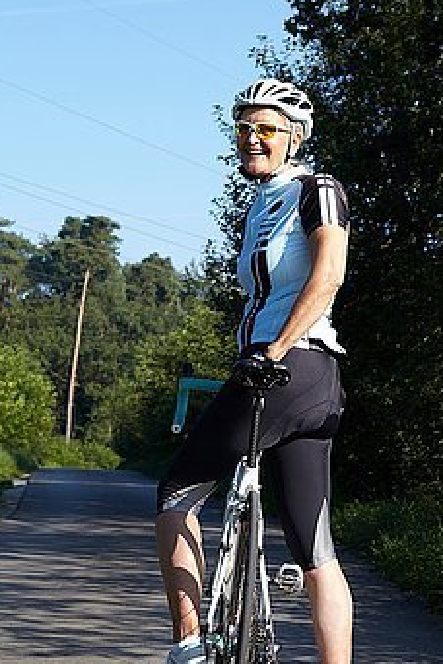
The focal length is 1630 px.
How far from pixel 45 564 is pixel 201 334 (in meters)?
41.7

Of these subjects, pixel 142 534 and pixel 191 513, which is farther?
pixel 142 534

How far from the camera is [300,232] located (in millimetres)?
5488

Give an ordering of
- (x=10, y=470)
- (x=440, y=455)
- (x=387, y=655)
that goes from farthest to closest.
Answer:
(x=10, y=470) → (x=440, y=455) → (x=387, y=655)

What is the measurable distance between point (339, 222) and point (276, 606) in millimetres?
4706

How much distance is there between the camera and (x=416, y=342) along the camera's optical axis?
17.3 m

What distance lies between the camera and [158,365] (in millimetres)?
62436

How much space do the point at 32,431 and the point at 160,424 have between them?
10976mm

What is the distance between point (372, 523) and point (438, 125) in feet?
14.5

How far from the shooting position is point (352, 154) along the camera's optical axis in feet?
62.5

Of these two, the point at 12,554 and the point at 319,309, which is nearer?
the point at 319,309

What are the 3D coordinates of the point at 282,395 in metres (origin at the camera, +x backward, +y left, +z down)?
(-5.35, -0.20, 0.21)

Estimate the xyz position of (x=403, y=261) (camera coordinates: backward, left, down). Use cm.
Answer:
(-1837, -205, -80)

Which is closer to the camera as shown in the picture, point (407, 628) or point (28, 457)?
point (407, 628)

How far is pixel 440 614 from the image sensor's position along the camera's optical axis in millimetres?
9587

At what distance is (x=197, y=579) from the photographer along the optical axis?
18.5 ft

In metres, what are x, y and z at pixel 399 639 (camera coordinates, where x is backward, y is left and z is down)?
(-8.44, -0.91, 1.57)

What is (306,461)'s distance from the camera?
5441mm

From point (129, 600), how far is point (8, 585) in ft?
3.94

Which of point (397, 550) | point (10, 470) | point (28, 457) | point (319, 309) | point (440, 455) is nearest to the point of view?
point (319, 309)

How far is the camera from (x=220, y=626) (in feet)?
17.5

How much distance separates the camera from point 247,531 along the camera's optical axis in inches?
211

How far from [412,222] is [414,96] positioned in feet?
7.78
